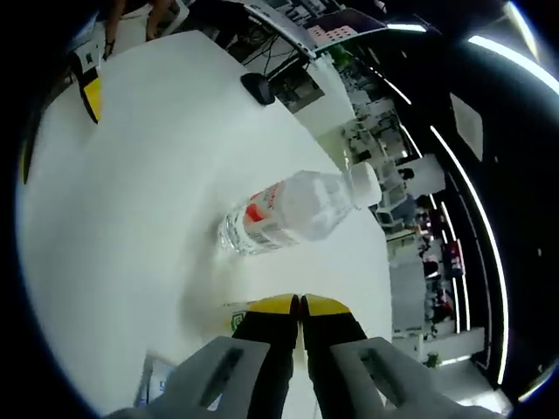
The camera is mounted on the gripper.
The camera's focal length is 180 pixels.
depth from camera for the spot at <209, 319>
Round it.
Roughly 17 cm from the viewpoint.
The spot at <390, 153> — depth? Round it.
About 438 cm.
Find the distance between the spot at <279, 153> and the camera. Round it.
Roughly 37 cm from the viewpoint.
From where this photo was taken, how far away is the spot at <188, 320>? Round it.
That's 15 cm.
